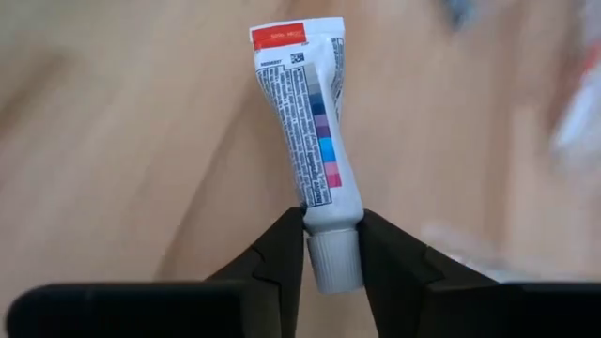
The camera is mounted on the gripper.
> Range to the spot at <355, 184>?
about 9.7 cm
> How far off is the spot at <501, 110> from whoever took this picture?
about 16.8 cm
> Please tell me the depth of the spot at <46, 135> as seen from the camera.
about 11.5 cm
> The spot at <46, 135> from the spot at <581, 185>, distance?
about 25.5 cm
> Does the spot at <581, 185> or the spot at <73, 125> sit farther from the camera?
the spot at <581, 185>
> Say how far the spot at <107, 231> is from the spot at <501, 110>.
about 19.9 cm
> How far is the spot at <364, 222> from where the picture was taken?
about 9.2 cm
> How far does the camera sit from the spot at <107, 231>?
about 10.9 cm
